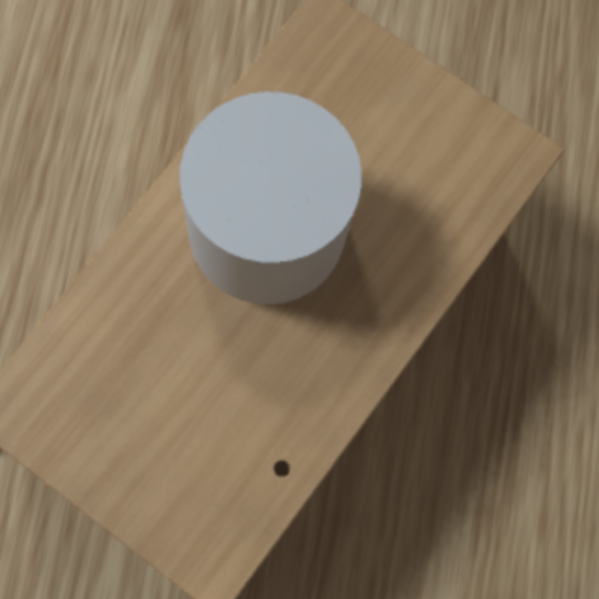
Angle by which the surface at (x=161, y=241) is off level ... 0°
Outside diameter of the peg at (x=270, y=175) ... 4.7 centimetres
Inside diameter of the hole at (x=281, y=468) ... 0.5 centimetres
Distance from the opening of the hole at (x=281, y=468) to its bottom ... 0.8 centimetres
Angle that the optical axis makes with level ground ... 74°
